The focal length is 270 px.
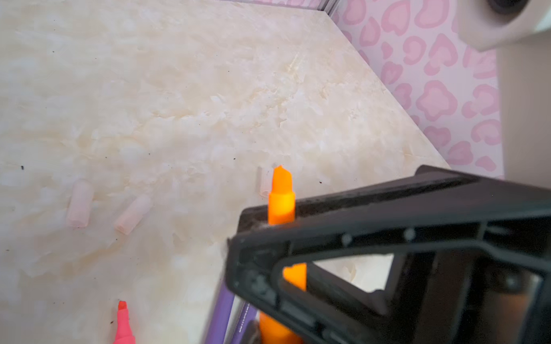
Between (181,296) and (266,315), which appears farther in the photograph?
(181,296)

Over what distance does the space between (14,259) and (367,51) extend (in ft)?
2.568

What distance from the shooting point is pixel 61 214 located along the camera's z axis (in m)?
0.234

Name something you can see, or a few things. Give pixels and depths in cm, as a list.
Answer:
- caps [79, 204]: 24.4 cm
- orange pen [281, 204]: 8.7 cm

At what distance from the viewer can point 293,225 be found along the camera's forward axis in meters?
0.078

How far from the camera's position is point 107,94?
0.315 metres

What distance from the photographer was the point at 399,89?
0.700 metres

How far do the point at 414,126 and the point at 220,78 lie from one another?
46.3 centimetres

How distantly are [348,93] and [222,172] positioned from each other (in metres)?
0.356

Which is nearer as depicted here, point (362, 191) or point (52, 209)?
point (362, 191)

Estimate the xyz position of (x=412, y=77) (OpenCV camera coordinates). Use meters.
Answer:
(0.342, -0.219, 0.672)

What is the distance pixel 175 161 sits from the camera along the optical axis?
0.308 m

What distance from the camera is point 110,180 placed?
0.268 metres

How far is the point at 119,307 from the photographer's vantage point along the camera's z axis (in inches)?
8.34

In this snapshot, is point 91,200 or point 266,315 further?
point 91,200

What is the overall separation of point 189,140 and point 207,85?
0.334 feet

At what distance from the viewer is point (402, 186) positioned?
0.091 metres

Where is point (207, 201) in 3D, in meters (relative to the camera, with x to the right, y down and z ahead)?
(-0.075, 0.031, 0.301)
